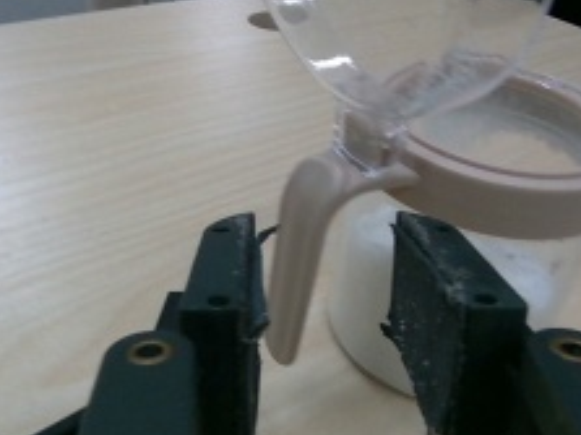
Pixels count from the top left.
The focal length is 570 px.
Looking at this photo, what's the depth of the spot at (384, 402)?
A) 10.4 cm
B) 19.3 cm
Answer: B
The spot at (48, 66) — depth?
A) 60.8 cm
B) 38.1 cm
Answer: B
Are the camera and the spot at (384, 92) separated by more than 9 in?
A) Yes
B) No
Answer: B
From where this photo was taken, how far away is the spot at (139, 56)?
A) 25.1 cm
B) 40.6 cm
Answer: B
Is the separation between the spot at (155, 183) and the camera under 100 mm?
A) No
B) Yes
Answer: A
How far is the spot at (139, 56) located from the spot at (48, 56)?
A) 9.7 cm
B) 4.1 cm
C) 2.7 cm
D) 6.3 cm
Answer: D
